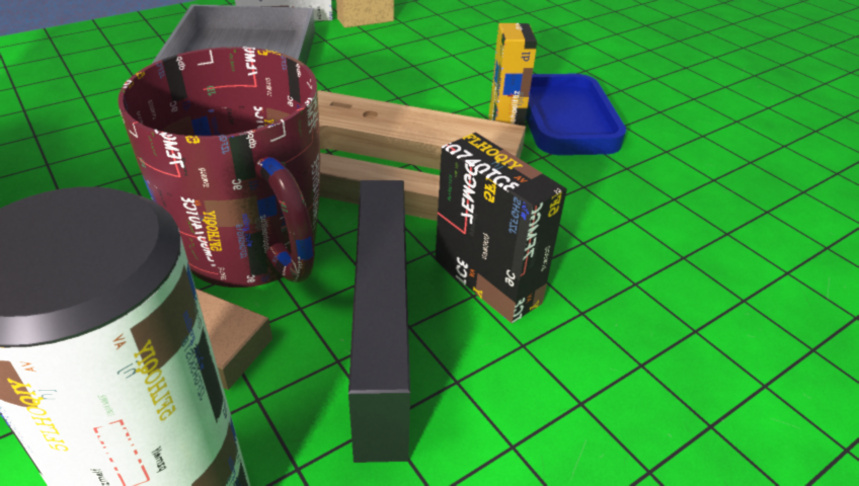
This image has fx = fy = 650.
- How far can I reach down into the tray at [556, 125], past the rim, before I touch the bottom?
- 0.008 m
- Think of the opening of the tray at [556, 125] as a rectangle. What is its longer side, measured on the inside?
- 0.082 m
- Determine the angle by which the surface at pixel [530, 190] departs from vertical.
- 90°
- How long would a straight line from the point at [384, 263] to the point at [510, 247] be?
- 0.058 m
